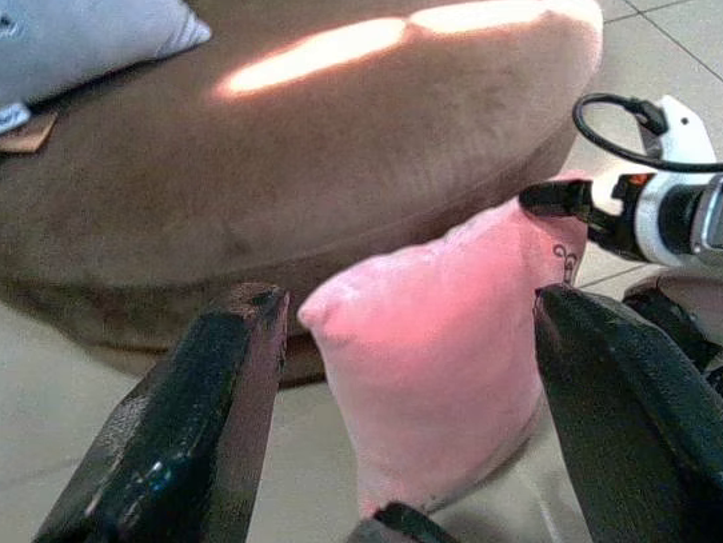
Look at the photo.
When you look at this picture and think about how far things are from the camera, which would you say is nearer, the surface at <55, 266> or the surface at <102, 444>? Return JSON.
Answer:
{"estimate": "surface at <102, 444>"}
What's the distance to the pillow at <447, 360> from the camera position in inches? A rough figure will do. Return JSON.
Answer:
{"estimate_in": 17}
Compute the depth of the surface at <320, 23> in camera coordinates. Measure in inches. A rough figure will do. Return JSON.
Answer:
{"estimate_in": 21}
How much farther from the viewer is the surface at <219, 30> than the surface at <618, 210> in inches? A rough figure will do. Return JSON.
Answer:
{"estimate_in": 6}
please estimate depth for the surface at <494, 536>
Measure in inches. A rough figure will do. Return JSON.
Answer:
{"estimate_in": 25}
